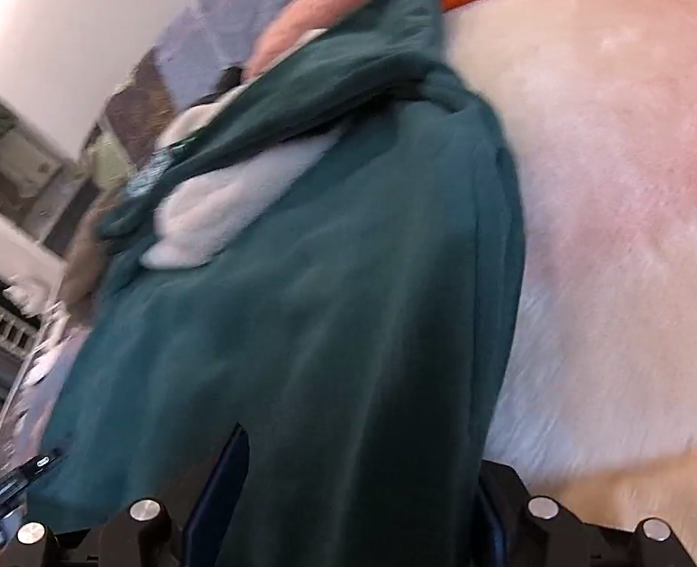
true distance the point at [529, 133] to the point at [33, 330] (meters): 4.3
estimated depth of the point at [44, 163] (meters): 3.1
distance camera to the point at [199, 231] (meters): 0.3
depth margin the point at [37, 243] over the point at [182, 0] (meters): 1.4
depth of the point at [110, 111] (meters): 1.4
